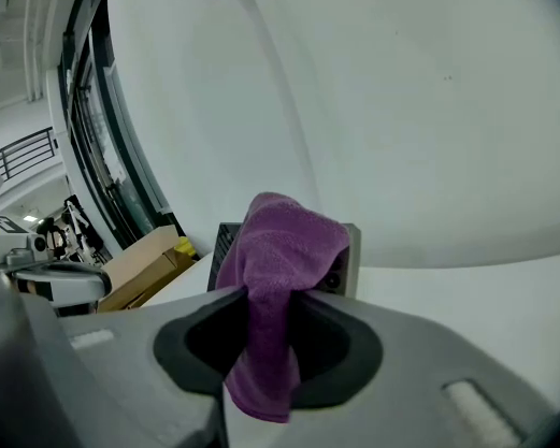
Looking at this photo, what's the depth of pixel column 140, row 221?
1333 millimetres
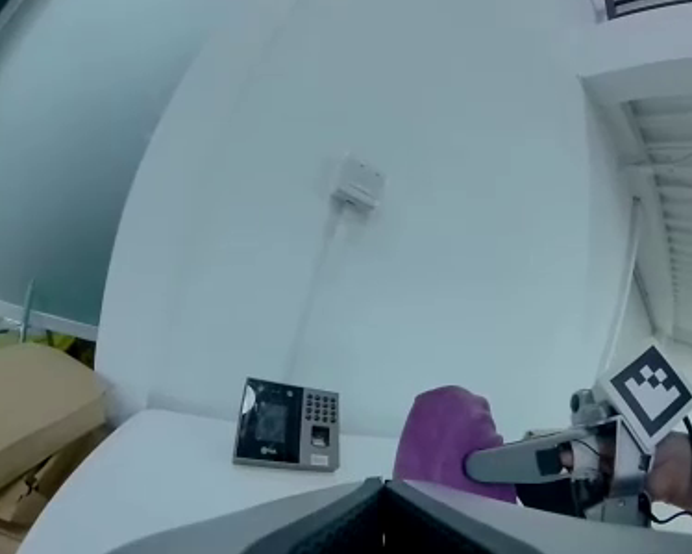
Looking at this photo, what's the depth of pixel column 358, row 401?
585 millimetres
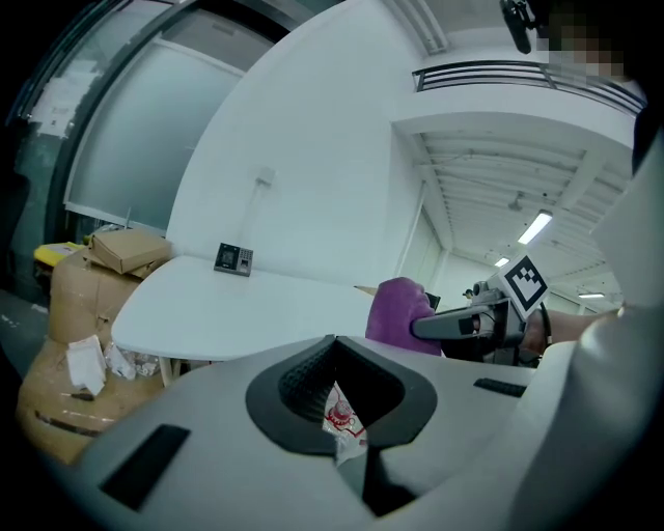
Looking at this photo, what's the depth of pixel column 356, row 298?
954 millimetres
